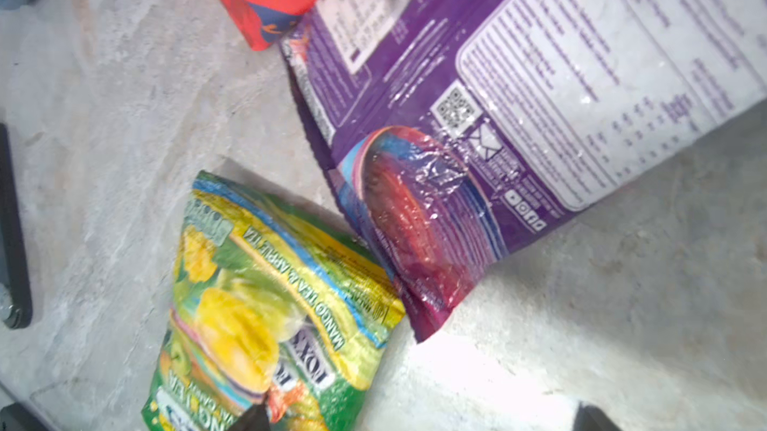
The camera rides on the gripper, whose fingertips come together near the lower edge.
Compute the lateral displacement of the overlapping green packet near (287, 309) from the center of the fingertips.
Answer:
Left: 58 mm
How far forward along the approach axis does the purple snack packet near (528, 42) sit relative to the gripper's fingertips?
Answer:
42 mm
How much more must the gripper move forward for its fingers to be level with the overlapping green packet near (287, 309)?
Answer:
65 mm
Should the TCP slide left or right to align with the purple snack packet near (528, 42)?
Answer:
Right
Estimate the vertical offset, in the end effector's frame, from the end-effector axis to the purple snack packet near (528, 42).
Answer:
Up: 84 mm
